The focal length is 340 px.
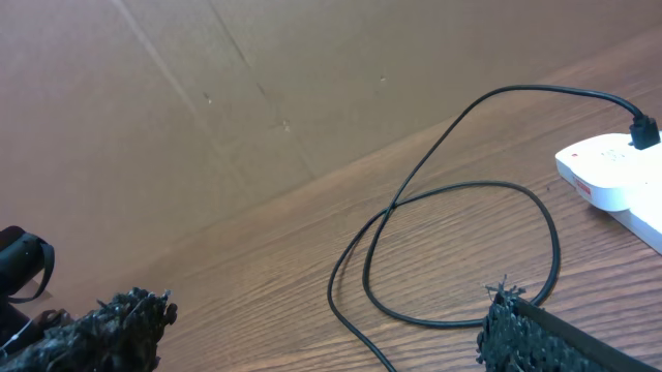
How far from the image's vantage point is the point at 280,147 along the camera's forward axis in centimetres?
64.7

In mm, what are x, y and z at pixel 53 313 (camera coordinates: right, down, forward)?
(-385, 181, 466)

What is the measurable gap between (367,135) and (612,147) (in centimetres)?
39.3

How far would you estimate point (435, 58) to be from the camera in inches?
21.65

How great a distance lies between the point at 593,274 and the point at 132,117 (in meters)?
0.73

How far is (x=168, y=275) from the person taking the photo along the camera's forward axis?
0.65 m

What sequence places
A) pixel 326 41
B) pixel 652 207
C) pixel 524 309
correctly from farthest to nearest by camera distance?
pixel 326 41
pixel 652 207
pixel 524 309

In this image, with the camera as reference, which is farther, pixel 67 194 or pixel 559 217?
pixel 67 194

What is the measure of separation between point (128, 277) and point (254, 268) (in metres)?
0.43

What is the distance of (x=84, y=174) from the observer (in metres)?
0.71

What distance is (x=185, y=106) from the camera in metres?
0.63

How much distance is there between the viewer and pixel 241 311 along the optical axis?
431 mm

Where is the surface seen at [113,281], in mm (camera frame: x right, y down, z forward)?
(-503, 227, 779)

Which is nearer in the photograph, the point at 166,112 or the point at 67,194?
the point at 166,112

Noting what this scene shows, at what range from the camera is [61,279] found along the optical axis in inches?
34.41

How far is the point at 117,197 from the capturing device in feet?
2.42

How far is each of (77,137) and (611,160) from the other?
844 mm

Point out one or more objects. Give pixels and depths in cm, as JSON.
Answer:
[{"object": "socket", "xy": [611, 169], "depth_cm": 25.1}, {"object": "brown cardboard wall", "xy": [259, 93], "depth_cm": 60.2}]
